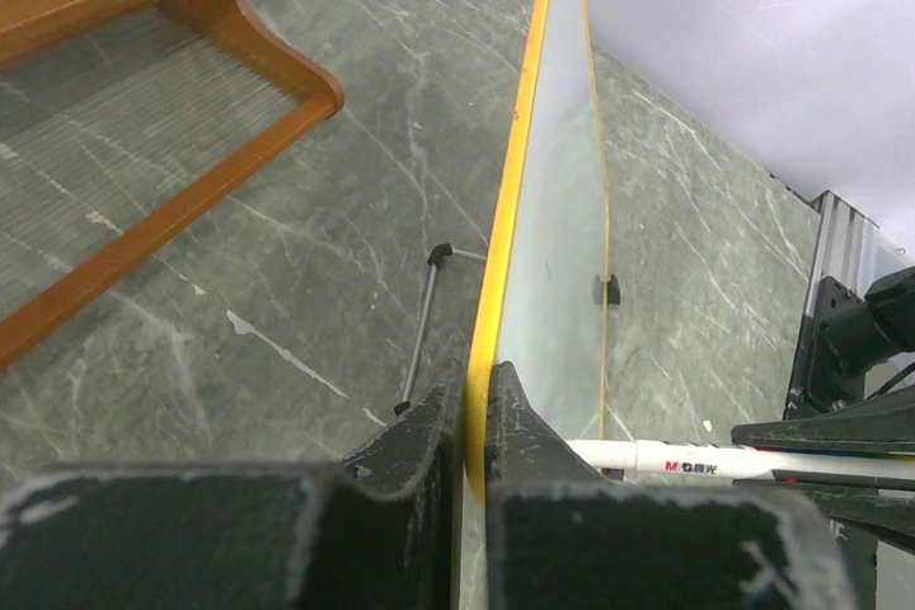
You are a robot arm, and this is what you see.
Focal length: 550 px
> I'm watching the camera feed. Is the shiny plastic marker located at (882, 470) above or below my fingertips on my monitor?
below
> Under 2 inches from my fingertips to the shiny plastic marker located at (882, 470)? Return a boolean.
false
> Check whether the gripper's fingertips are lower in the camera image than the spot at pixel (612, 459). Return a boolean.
false
